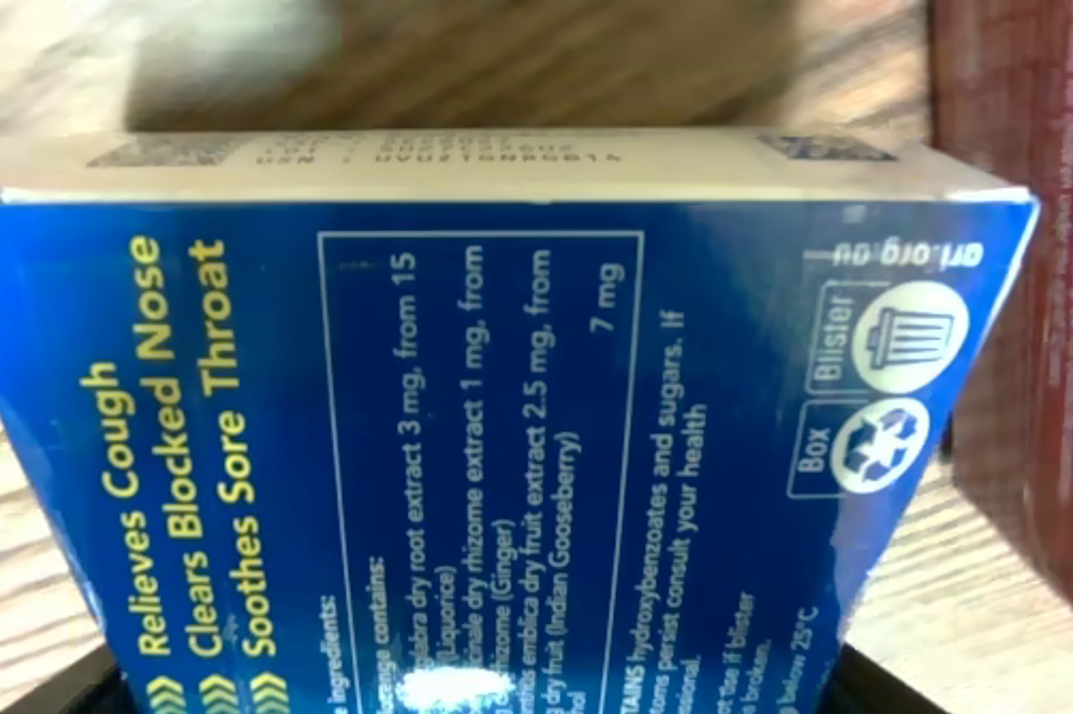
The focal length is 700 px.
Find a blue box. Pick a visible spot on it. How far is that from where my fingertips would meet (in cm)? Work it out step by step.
Where the fingertips would meet: at (471, 637), depth ≈ 9.5 cm
Blue box: at (475, 398), depth ≈ 5.3 cm
Ahead = object depth − fingertip depth = 5.3 − 9.5 = -4.2 cm
Right of the fingertips ≈ 0.0 cm
Down from the fingertips ≈ -3.4 cm
Straight-line distance = √(ahead² + right² + down²) = √((-4.2)² + 0.0² + (-3.4)²) = 5.4 cm
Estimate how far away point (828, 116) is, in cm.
7.6
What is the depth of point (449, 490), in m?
0.06
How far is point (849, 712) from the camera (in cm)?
6.6
